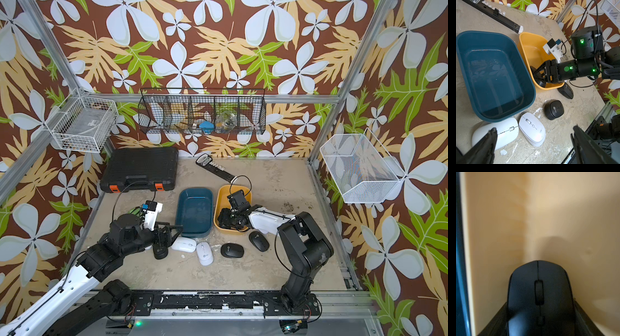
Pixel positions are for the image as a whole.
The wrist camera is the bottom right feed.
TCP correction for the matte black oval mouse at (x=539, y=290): Left 0.1 cm, then up 3.0 cm.
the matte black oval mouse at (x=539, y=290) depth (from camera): 7.5 cm.
